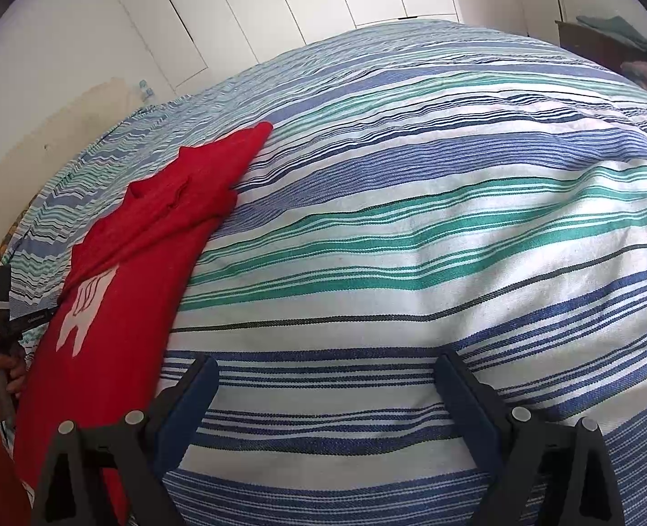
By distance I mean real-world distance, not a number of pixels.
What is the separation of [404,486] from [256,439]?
0.218 feet

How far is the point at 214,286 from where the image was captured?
0.591 feet

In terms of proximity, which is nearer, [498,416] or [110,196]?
[498,416]

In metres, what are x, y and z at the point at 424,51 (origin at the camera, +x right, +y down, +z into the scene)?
(0.222, -0.475, 0.463)

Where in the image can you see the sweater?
(139, 276)

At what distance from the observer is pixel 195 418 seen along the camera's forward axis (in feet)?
0.26

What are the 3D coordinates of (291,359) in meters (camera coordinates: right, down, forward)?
(-0.015, 0.045, 0.127)

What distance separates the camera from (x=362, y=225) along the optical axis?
166 millimetres

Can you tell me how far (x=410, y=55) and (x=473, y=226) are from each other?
541 mm

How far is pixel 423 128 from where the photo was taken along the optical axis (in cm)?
21.5

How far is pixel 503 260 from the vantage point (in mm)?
113

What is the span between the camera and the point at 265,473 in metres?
0.09

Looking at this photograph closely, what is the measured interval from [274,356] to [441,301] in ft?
0.27

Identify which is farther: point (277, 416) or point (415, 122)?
point (415, 122)

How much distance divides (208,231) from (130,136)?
1.30m

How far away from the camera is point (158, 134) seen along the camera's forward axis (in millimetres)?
938

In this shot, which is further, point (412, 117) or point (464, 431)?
point (412, 117)

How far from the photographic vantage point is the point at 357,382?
11.0cm
